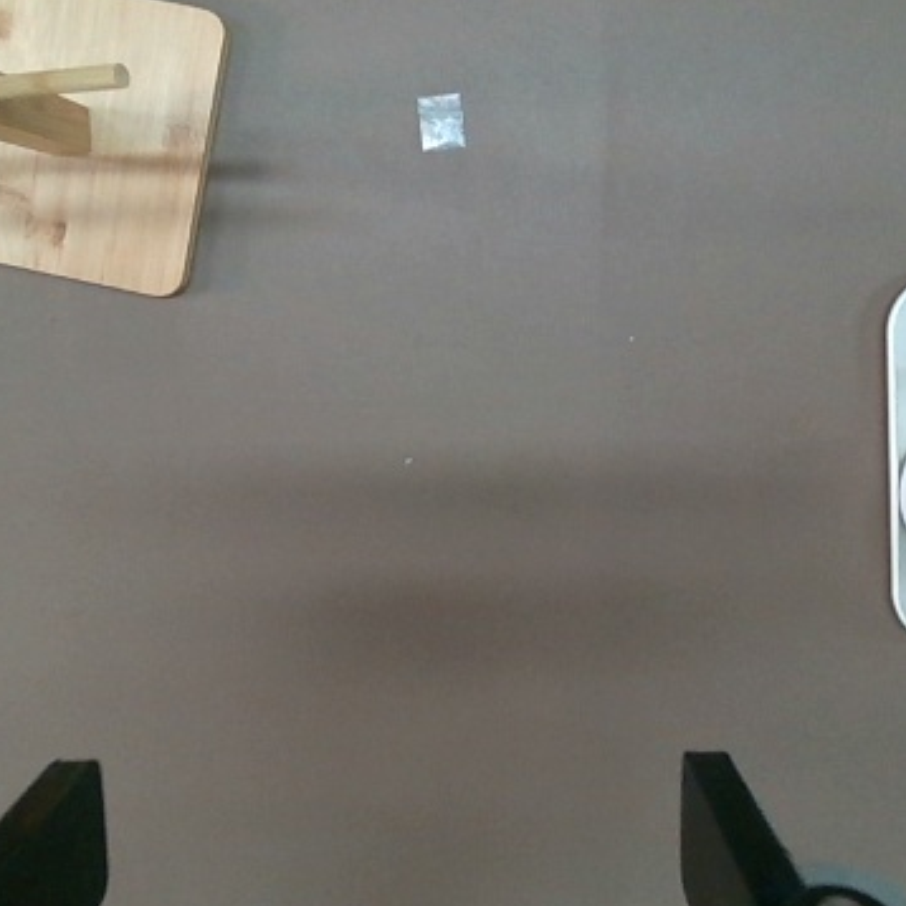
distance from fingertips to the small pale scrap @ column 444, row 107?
Distance is 437 mm.
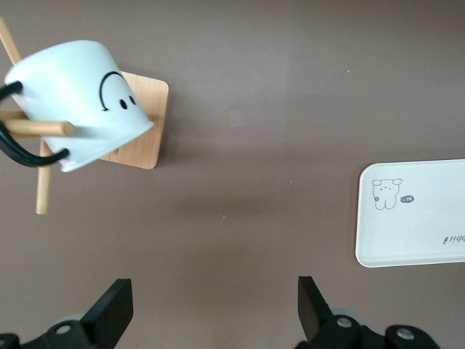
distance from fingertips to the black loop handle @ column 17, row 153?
Distance is 167 mm.
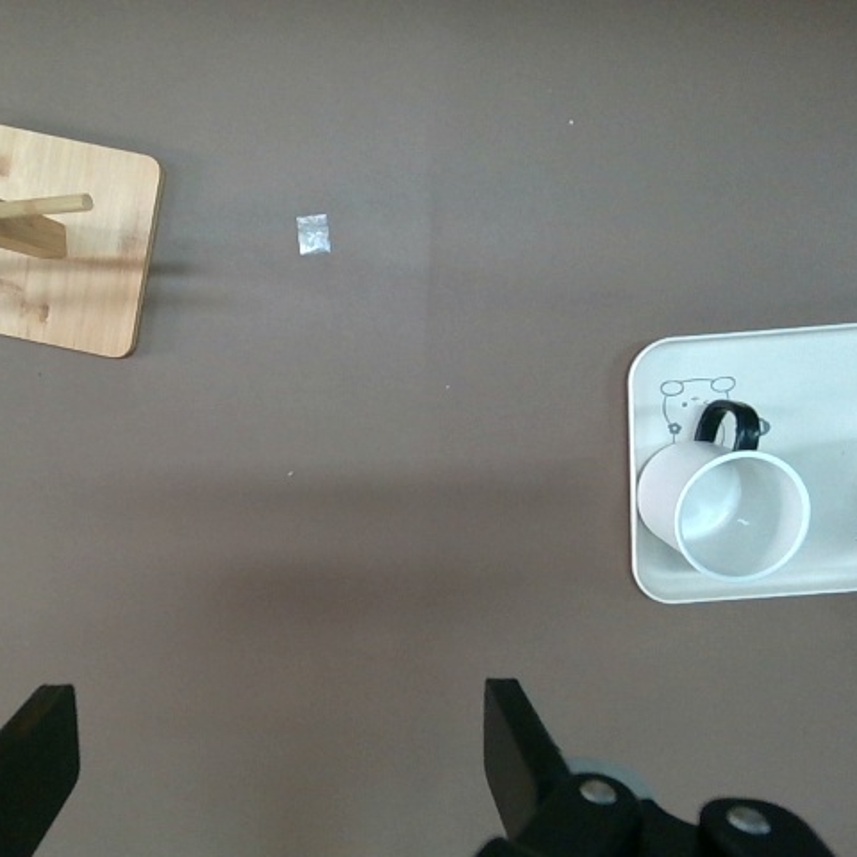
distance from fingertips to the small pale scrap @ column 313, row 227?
Distance is 436 mm.
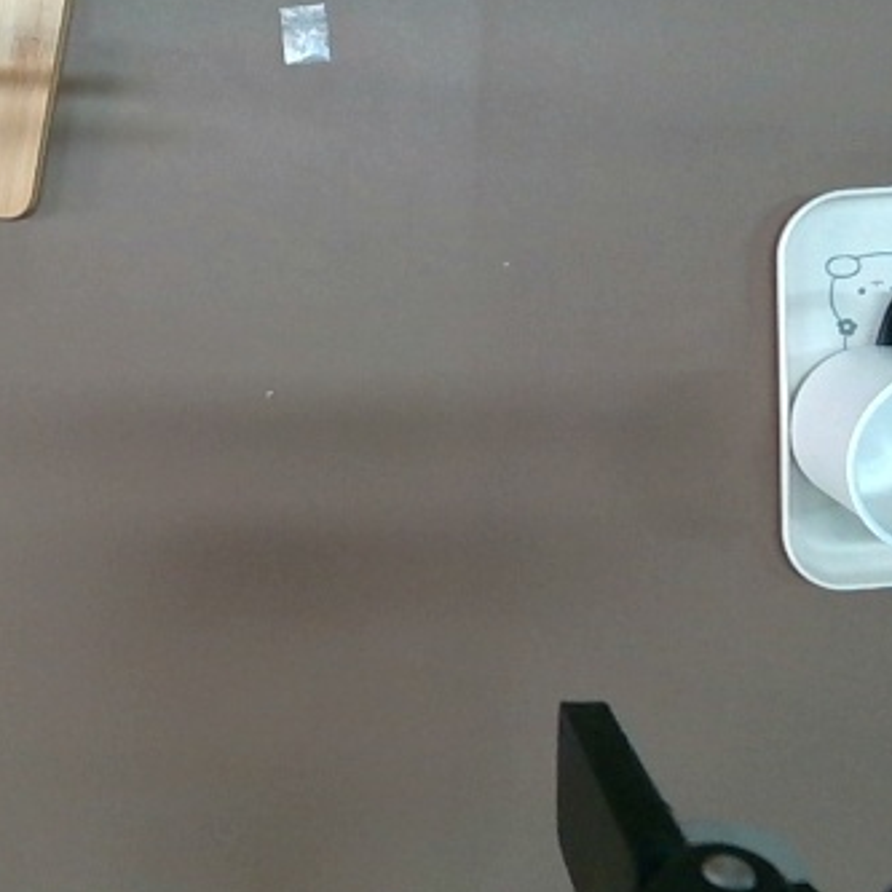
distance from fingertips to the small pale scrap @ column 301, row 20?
Distance is 436 mm.
